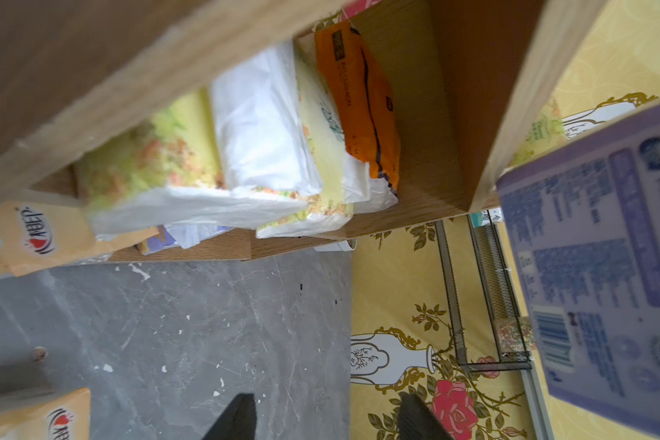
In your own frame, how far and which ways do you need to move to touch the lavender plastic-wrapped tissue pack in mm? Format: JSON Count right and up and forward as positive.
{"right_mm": 130, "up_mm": 46, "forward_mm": 57}
